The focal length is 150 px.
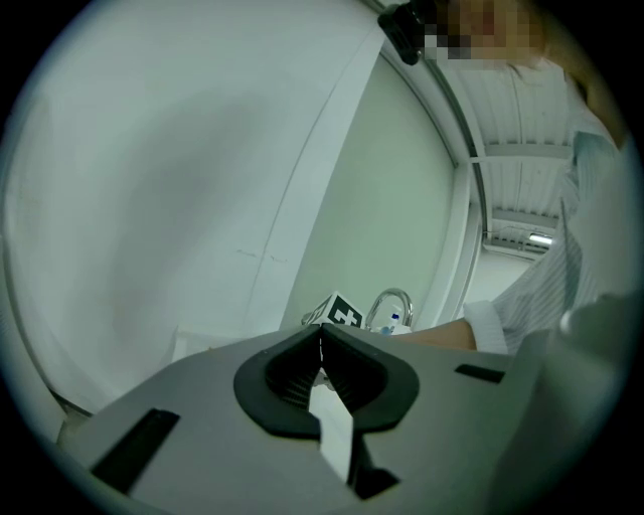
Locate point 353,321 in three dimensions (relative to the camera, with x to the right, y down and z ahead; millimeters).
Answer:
(47, 98, 212)

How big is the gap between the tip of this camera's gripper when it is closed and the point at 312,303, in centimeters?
47.4

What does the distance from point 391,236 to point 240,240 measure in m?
0.712

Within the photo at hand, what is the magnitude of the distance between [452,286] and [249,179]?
2.594m

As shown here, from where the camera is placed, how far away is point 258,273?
1.022ft

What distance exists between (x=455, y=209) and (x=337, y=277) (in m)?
1.555

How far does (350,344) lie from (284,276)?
0.289 meters

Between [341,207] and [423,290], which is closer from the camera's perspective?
[341,207]

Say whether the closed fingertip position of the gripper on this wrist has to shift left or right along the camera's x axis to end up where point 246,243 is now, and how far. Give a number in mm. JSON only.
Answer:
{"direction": "left", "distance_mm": 161}

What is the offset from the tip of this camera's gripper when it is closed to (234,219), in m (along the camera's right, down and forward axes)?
(-0.176, -0.122, 0.157)

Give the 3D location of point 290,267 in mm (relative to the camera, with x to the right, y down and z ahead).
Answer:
(-73, 28, 348)

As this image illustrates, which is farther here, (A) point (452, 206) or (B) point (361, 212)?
(A) point (452, 206)

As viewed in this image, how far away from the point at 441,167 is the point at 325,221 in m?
1.342

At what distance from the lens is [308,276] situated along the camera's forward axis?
53.1 centimetres

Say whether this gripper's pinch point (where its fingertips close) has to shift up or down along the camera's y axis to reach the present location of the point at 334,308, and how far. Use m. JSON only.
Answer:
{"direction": "down", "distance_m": 0.022}

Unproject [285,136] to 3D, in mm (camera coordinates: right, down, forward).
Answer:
(-80, -260, 277)

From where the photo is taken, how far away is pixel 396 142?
67.1 centimetres

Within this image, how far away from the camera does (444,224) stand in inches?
47.01

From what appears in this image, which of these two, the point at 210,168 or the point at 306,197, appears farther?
the point at 306,197

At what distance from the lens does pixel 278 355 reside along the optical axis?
0.063m

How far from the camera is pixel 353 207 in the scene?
58.5 centimetres

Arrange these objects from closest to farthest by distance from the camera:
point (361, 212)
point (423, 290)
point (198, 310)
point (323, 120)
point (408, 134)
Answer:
1. point (198, 310)
2. point (323, 120)
3. point (361, 212)
4. point (408, 134)
5. point (423, 290)

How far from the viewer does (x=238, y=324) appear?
306 mm

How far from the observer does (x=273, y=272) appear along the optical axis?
12.94 inches

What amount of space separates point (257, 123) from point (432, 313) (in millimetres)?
1745

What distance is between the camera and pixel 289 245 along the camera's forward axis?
33.6 centimetres

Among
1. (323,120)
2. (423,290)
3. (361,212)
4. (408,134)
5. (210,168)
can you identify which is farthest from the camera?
(423,290)
